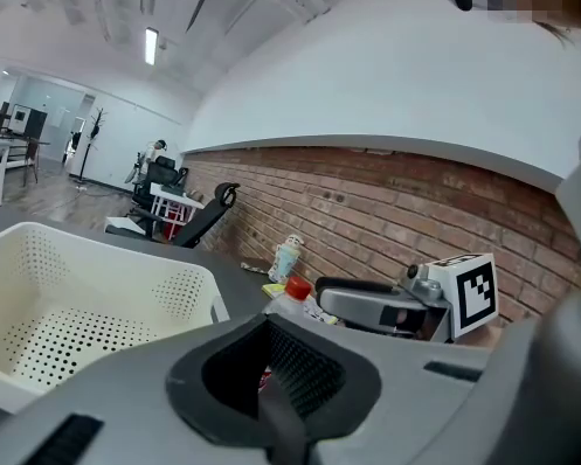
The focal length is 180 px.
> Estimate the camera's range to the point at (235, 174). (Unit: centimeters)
148.5 centimeters.
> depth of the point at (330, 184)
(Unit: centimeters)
81.7 centimeters.
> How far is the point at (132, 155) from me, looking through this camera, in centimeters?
299.8 centimeters.
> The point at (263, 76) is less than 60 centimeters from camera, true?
No.
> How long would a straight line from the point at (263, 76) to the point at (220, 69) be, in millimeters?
2273 millimeters.
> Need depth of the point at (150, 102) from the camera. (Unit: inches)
110.0 inches.
